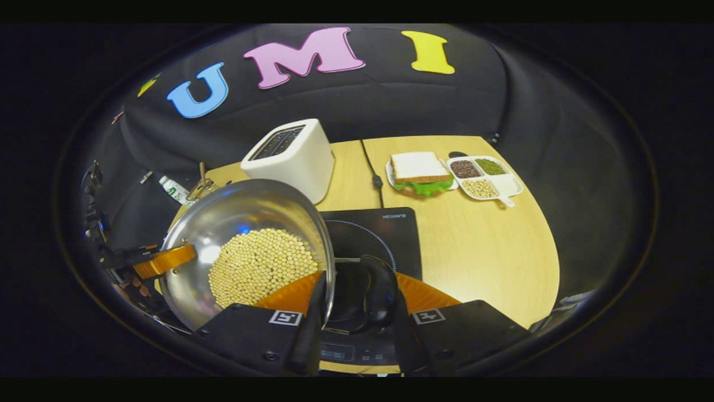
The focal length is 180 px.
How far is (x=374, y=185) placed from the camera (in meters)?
0.364

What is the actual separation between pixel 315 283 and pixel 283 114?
0.646 metres

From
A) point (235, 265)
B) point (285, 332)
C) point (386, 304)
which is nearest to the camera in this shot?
point (285, 332)

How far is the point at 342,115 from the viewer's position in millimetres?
539

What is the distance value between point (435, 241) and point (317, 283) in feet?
0.671

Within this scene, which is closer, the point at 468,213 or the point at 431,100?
the point at 468,213

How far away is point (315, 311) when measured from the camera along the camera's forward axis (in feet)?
0.251

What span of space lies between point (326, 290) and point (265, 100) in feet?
2.225

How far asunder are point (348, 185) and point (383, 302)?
310 mm

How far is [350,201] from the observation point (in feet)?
1.121

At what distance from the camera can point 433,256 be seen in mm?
229

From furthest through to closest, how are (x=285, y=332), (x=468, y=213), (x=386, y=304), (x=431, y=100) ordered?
(x=431, y=100)
(x=468, y=213)
(x=386, y=304)
(x=285, y=332)

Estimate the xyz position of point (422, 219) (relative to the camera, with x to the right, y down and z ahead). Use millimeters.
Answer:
(111, 34, 280)

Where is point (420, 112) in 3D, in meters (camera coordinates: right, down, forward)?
(0.225, -0.363, 0.506)

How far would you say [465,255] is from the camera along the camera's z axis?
0.218m

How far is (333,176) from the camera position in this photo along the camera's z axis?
40.7cm

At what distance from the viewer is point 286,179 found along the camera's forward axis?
28.0 cm

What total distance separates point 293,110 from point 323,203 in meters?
0.444

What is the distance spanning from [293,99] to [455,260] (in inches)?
26.54

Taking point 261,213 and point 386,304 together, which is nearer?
point 386,304

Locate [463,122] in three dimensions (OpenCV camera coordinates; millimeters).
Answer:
(419, -361, 507)

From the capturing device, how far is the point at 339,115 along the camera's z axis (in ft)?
1.772

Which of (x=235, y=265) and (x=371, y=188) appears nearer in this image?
(x=235, y=265)
